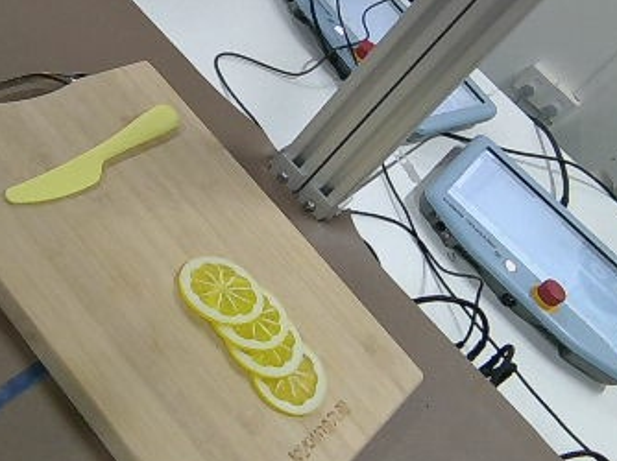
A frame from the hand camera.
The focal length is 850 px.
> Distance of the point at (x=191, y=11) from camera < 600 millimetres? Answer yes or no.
no
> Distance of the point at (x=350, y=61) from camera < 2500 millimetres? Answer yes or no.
yes
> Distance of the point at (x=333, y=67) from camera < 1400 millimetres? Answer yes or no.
yes
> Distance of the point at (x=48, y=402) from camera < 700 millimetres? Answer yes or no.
yes
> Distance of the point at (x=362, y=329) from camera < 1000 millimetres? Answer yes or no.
yes
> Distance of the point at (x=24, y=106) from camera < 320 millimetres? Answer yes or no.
no
